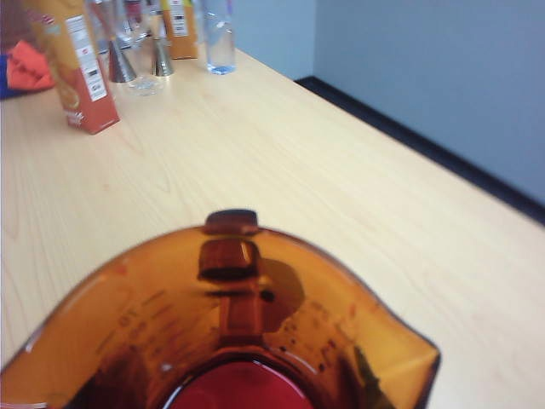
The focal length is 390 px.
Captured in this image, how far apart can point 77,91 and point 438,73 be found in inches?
62.53

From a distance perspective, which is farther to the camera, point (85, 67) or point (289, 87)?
point (289, 87)

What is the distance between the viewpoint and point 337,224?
50.8cm

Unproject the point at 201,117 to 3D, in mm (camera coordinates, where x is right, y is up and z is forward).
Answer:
(-142, 161, 724)

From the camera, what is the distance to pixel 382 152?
63.4 centimetres

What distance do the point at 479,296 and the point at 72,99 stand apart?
64.9 centimetres

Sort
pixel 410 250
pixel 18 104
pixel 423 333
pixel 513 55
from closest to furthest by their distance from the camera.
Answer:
1. pixel 423 333
2. pixel 410 250
3. pixel 18 104
4. pixel 513 55

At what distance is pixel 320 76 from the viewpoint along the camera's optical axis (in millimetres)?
2555

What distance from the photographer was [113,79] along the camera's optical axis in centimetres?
83.7

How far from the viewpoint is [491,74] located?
1.528m

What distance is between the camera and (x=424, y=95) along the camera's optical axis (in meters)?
1.853

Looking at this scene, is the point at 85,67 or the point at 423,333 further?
the point at 85,67

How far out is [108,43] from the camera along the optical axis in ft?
2.576

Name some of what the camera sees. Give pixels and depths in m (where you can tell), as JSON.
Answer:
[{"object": "red-brown cup", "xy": [256, 314]}, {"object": "juice carton", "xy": [76, 69], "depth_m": 0.599}, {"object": "grenadine", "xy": [243, 388]}]

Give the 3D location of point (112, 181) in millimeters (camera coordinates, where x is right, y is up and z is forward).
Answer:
(-243, 31, 573)

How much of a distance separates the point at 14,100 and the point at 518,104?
63.22 inches

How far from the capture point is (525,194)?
1577mm

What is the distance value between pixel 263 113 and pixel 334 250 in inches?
14.16
